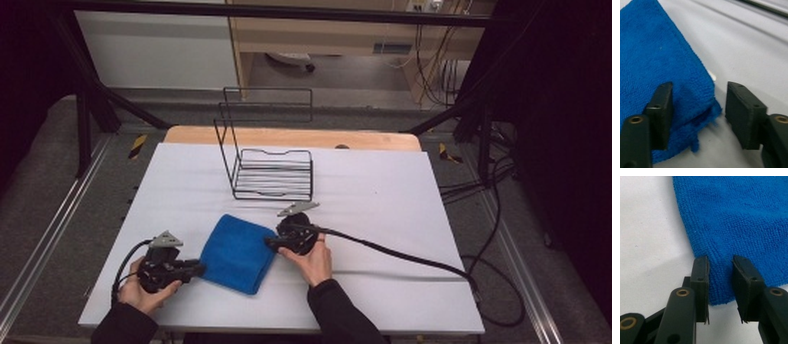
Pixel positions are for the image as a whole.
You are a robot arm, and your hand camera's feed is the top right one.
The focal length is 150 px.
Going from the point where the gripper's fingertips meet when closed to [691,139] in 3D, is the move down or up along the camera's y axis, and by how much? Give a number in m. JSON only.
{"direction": "down", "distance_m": 0.024}

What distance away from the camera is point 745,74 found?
12.5cm

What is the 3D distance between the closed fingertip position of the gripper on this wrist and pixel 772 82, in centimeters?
5.6

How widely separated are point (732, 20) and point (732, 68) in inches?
2.25

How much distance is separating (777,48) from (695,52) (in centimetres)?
6.9

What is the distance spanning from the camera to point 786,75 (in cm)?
12.1

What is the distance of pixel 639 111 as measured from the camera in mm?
95

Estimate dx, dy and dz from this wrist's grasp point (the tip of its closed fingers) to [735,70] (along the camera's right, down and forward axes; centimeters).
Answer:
(2.9, -2.0, 1.6)

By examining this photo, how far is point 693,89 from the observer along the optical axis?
0.306 ft

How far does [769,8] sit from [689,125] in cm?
14.1

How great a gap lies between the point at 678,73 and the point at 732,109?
43 mm

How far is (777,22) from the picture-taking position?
148mm

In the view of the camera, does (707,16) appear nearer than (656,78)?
No

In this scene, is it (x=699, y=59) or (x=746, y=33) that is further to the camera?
(x=746, y=33)

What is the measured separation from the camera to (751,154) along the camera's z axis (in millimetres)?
98

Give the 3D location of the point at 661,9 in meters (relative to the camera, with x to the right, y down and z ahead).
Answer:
(-0.044, -0.077, 0.152)

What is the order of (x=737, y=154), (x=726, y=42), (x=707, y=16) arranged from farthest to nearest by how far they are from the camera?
(x=707, y=16) > (x=726, y=42) > (x=737, y=154)

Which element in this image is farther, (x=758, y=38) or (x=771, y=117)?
(x=758, y=38)

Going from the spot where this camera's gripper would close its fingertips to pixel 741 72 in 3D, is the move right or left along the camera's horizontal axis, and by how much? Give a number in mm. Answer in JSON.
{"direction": "right", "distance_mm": 34}

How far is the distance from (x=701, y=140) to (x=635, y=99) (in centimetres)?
5.3

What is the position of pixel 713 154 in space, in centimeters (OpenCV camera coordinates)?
(0.6, 4.6, 9.9)

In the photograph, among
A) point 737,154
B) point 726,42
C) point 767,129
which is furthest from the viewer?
point 726,42

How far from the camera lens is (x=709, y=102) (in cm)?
8.8

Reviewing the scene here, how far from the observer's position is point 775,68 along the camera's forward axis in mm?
125

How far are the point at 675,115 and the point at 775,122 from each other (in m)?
0.053

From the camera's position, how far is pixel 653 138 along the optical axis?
6.9 cm

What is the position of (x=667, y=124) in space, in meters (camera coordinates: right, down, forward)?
(-0.018, 0.020, 0.074)
